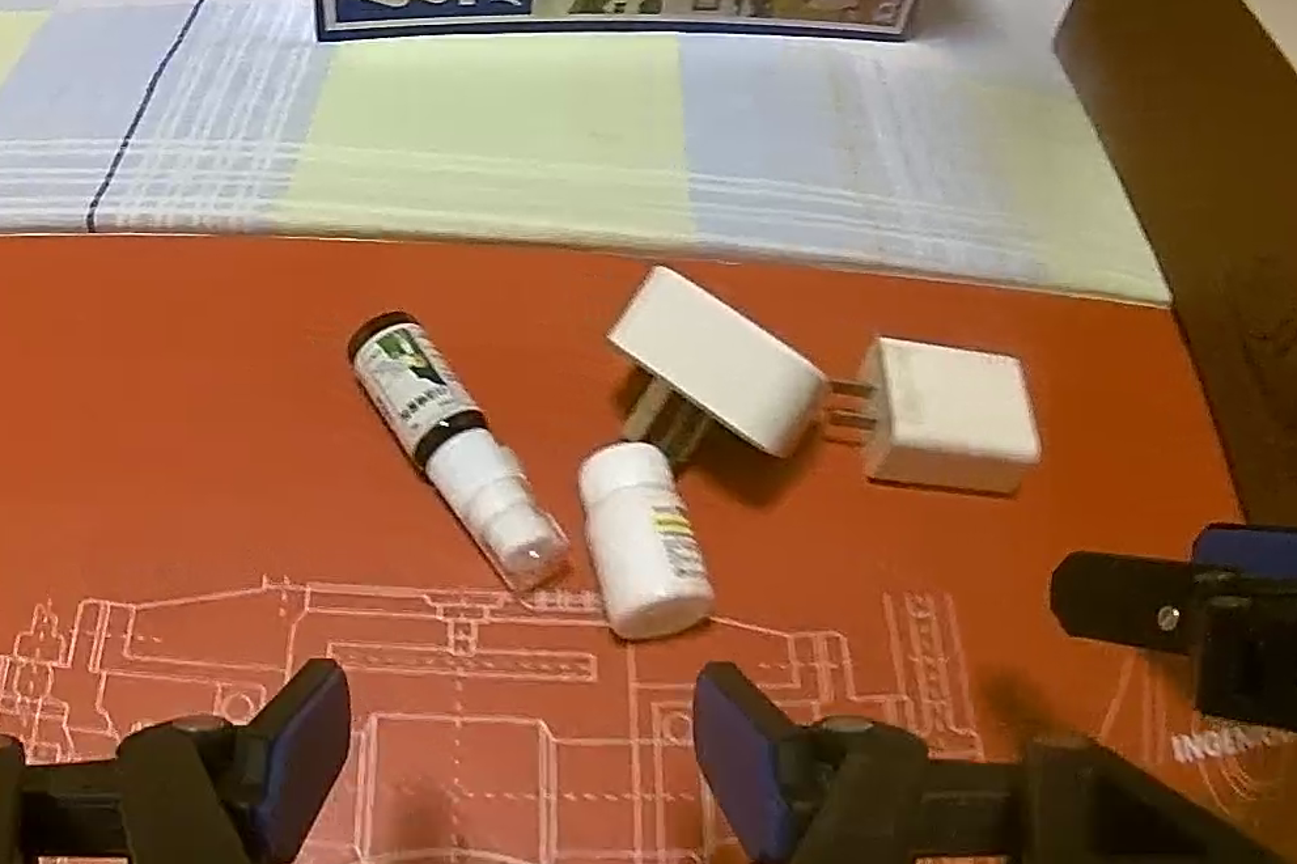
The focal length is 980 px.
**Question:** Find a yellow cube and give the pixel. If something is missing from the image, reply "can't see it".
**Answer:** can't see it

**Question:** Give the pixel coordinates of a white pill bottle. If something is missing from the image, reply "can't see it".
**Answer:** (645, 541)

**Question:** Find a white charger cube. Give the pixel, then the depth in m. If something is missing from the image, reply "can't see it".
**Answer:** (948, 410), 0.28 m

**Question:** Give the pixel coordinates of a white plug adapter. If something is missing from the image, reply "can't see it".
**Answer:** (713, 372)

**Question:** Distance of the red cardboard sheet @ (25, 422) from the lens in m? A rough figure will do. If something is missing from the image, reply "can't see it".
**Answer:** 0.28

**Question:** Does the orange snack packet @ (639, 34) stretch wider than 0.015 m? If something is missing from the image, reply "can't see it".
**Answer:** can't see it

